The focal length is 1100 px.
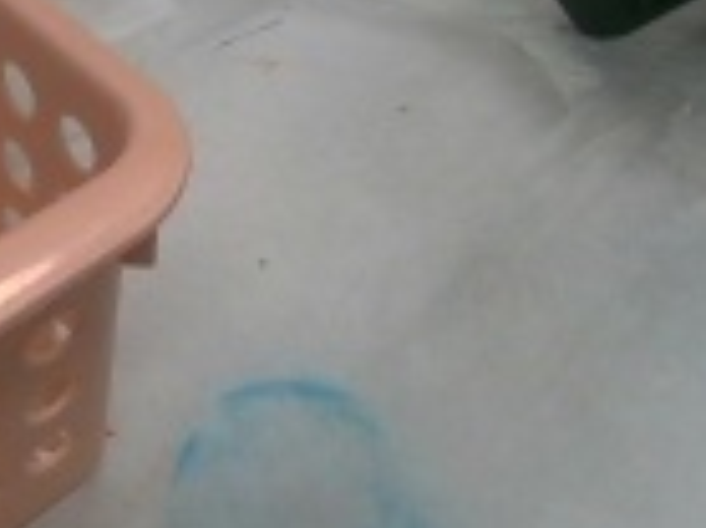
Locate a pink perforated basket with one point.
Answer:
[99, 139]

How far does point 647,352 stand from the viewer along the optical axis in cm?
23.7

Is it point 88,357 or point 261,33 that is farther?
point 261,33

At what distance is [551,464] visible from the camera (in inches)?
8.49

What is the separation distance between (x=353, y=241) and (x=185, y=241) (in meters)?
0.036

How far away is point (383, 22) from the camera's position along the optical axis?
0.974 feet

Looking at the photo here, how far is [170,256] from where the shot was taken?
0.231m

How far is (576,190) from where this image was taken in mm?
265

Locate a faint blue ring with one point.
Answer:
(292,500)

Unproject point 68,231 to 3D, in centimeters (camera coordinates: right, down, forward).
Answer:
(-3.3, -0.4, 12.5)

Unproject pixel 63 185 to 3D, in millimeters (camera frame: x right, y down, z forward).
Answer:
(-44, -12, 163)

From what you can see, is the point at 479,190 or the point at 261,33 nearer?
the point at 479,190

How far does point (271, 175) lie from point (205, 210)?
19 millimetres

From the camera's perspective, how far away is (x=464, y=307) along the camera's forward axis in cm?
23.7

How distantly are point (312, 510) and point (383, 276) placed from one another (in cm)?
5.7

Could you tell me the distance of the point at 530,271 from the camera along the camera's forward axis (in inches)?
9.69

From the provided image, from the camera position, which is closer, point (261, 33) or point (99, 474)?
point (99, 474)

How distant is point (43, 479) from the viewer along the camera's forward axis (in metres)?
0.178

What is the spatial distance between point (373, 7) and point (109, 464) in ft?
0.507
